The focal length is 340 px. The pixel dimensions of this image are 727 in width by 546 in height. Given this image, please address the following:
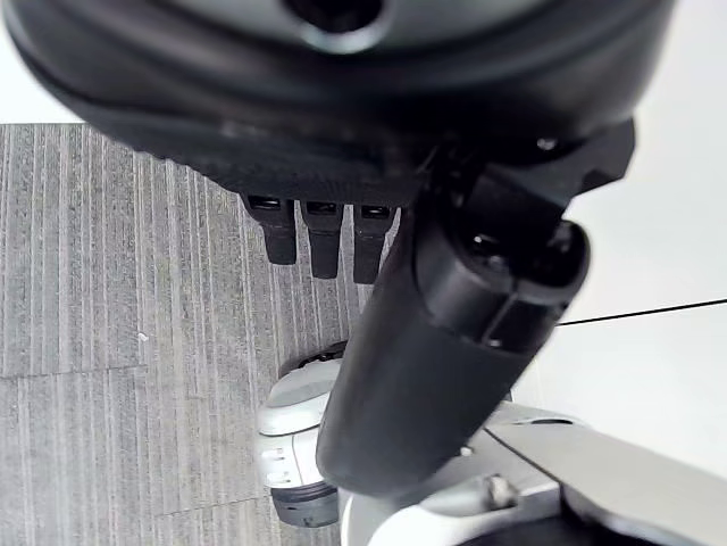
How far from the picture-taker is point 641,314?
0.398m

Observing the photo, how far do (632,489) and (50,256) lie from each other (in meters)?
0.752

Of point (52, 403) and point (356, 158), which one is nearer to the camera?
point (356, 158)

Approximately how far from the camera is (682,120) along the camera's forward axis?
1.082 ft

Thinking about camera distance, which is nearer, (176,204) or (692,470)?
(692,470)

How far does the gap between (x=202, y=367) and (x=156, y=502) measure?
0.200m

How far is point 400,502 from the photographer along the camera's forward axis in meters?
0.088

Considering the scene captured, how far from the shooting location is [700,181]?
320 millimetres

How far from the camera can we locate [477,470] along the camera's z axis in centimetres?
8.6

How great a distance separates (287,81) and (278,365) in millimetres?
580

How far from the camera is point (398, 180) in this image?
0.066 meters

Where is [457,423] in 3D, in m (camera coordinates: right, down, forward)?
(0.015, 0.027, 0.066)

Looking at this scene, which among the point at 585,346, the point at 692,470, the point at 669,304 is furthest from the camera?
the point at 585,346

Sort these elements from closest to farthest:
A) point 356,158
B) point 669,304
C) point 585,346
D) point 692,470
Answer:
point 356,158, point 692,470, point 669,304, point 585,346

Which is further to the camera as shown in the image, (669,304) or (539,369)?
(539,369)

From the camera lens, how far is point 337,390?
7.9 cm

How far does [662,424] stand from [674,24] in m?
0.415

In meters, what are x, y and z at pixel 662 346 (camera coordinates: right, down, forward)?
(0.310, 0.066, 0.374)

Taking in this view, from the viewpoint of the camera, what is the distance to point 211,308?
576mm

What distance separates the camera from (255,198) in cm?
11.0

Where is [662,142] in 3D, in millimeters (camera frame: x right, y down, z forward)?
(293, -147, 352)

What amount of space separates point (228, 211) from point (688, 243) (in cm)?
64.1

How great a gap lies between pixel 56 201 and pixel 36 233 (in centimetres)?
5.9
